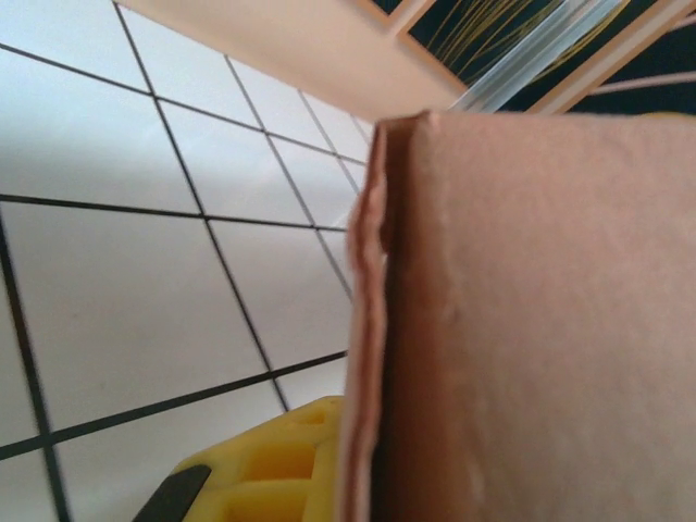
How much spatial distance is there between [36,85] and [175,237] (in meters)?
0.104

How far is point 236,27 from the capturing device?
407 mm

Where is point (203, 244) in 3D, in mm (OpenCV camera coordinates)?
(-78, -11, 237)

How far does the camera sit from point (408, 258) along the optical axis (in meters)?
0.063

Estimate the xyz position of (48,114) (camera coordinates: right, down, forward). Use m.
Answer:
(-0.149, -0.074, 0.213)

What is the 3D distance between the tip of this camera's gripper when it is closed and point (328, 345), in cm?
17.0

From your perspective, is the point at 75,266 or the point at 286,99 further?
the point at 286,99

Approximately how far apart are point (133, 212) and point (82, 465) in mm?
121

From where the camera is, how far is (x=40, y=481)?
0.130m

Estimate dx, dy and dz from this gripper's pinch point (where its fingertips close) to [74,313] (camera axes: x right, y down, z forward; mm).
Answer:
(-107, -15, 72)

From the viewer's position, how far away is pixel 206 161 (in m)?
0.282

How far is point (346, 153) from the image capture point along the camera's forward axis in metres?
0.465

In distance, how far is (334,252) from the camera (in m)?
0.329

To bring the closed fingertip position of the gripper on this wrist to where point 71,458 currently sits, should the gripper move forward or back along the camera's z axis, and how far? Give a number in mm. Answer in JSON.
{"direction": "forward", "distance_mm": 45}

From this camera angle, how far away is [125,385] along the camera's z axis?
164mm

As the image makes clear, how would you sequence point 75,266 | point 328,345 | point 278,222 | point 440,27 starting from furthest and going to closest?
point 440,27 → point 278,222 → point 328,345 → point 75,266

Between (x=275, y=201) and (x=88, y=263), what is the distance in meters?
0.150

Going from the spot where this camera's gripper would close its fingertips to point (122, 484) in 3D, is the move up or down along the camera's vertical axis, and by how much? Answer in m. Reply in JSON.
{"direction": "down", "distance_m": 0.041}

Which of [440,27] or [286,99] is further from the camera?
[440,27]

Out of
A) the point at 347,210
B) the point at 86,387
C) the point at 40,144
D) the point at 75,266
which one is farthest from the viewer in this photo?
the point at 347,210

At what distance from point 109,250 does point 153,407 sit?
7.4cm

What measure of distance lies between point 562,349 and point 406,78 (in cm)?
60.1

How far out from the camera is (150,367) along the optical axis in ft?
0.576

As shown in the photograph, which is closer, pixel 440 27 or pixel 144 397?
pixel 144 397

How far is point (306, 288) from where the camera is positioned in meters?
0.279

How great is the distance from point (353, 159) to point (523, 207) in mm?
418

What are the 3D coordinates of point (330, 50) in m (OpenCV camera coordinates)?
(-0.018, -0.242, 0.486)
